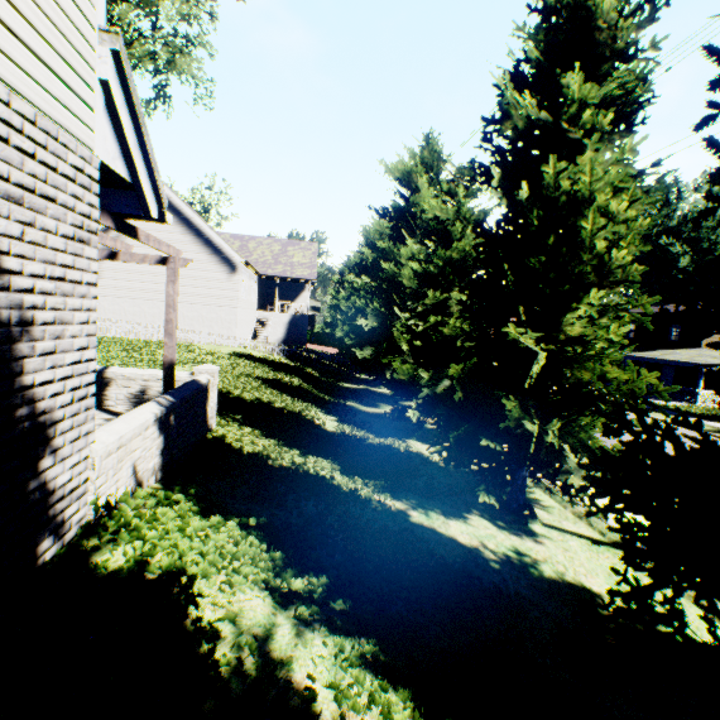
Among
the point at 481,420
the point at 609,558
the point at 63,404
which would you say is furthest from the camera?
the point at 481,420

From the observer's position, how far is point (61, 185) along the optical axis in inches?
127

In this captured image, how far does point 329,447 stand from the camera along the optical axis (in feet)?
34.2

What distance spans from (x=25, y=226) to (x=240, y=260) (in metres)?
26.6

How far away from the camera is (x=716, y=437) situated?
700 inches

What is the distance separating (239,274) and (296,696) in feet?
93.2

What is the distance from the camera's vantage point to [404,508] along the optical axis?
7368 millimetres

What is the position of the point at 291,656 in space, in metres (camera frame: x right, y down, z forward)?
(-0.53, 2.28, 3.08)

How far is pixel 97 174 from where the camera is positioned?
12.3 ft

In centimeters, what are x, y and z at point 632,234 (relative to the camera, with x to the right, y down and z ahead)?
(434, -200, 644)

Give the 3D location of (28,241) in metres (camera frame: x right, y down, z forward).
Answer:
(-2.35, -0.83, 2.89)

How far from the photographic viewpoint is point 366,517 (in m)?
6.55

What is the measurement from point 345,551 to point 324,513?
977 mm

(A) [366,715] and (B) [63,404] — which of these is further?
(B) [63,404]

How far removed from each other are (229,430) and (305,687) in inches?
308

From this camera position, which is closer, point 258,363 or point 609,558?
point 609,558

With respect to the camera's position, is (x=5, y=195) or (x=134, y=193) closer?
(x=5, y=195)

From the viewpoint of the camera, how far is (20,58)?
2716 millimetres

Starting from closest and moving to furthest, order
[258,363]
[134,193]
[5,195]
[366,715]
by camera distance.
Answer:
[5,195] → [366,715] → [134,193] → [258,363]

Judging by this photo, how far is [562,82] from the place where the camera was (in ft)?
23.2

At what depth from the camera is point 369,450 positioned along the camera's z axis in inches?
439

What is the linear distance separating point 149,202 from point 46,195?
1.73m

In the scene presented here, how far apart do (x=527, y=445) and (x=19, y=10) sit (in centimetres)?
788
